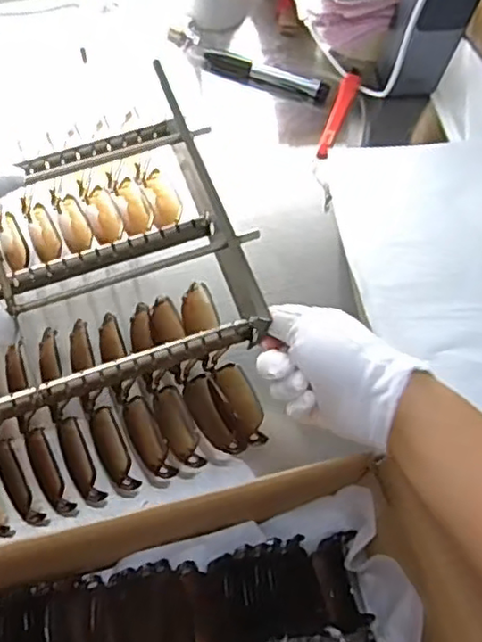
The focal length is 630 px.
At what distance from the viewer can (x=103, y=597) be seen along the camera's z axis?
412mm

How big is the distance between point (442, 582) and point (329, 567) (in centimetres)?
8.5

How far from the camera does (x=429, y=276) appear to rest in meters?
0.60

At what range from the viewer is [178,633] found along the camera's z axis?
1.373ft

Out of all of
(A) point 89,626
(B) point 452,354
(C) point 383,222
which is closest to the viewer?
(A) point 89,626

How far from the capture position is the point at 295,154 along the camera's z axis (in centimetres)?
65.7

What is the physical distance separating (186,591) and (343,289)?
11.39 inches

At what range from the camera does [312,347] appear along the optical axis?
39.0 cm

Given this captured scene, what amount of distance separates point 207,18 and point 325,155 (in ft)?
0.73

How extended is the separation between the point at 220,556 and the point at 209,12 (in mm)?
585

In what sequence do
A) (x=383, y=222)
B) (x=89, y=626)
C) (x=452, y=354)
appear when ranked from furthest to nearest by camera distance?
(x=383, y=222)
(x=452, y=354)
(x=89, y=626)

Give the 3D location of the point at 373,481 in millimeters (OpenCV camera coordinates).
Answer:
(85, 108, 425)

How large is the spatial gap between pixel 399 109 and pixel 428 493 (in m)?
0.49

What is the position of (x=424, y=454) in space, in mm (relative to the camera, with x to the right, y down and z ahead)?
(98, 75, 357)

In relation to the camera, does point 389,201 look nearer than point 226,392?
No

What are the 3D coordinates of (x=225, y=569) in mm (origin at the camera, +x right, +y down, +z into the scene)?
(-11, 177, 433)

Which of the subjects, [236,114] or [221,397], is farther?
[236,114]

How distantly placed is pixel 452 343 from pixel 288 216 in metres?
0.18

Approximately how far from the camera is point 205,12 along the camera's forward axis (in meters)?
0.73

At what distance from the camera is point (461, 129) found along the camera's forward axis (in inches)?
27.60

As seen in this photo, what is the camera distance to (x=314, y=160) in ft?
2.16

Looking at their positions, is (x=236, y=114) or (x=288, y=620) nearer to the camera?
(x=288, y=620)

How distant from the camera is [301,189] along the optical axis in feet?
2.07
